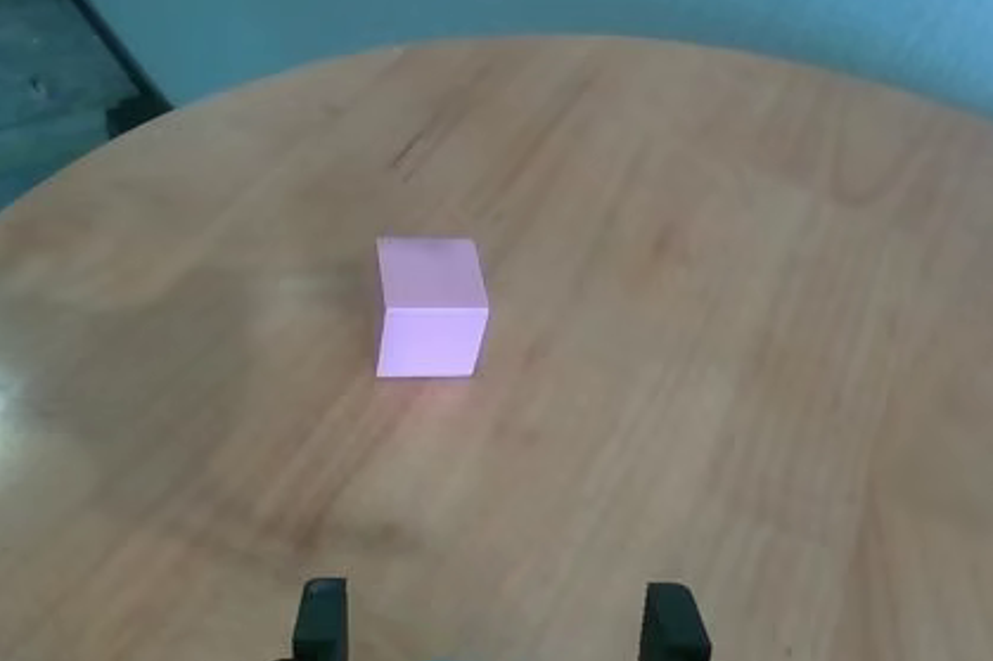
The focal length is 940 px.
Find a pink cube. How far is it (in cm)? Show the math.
Location: (434, 280)
Edges: (432, 238), (432, 375)
Size in pixels = 375 - 238 = 137 px
Real size ≈ 4.1 cm
Distance from the camera = focal length * real size / size in pixels = 940 * 4.1 / 137 = 28.1 cm
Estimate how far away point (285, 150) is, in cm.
35.1
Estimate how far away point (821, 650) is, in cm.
24.4
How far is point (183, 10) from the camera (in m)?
1.312
